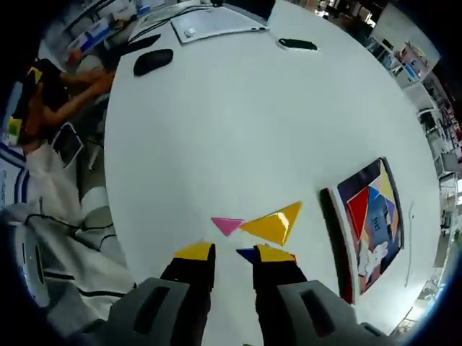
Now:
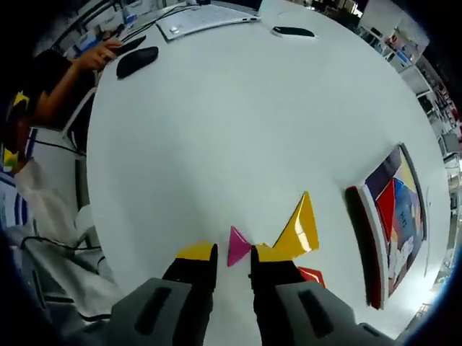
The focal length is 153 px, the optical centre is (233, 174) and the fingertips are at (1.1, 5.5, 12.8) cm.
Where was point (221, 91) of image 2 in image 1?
[227, 98]
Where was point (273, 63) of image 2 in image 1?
[275, 75]
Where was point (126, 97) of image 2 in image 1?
[142, 95]
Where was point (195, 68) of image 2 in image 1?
[205, 75]
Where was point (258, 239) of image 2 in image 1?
[240, 234]
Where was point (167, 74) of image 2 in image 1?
[178, 77]
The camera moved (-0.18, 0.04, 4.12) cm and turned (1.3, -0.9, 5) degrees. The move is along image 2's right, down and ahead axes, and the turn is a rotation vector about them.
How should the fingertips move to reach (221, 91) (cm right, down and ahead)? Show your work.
Match in image 1: (227, 98)
Lens distortion: too large to triangulate
Depth ≈ 16.7 cm
Right of the camera ≈ -1.4 cm
Down from the camera ≈ -10.2 cm
From the fingertips = (right, down, depth) − fingertips = (-1.4, -10.2, 16.7) − (1.1, 5.5, 12.8) = (-2.5, -15.7, 3.9) cm
If I closed now, would that point be between the fingertips? no
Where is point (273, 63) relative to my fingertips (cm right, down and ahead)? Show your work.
Match in image 1: (275, 75)
Lens distortion: too large to triangulate
Depth ≈ 18.2 cm
Right of the camera ≈ 6.2 cm
Down from the camera ≈ -17.0 cm
From the fingertips = (right, down, depth) − fingertips = (6.2, -17.0, 18.2) − (1.1, 5.5, 12.8) = (5.1, -22.5, 5.4) cm
If I closed now, would that point be between the fingertips? no
